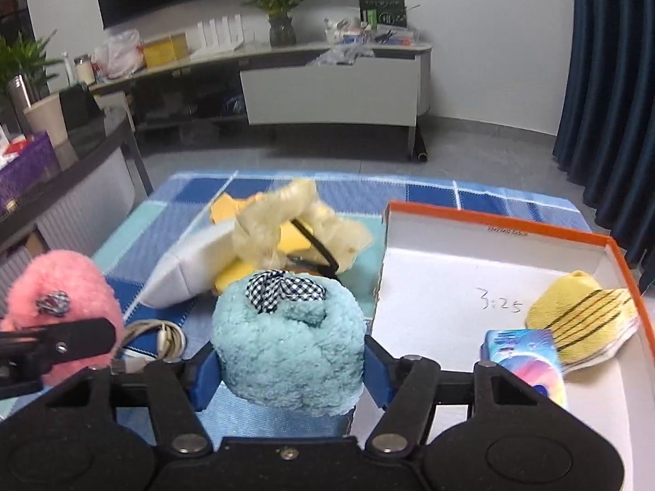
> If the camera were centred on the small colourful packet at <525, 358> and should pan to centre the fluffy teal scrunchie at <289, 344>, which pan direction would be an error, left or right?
right
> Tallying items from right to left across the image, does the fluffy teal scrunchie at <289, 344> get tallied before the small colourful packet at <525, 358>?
no
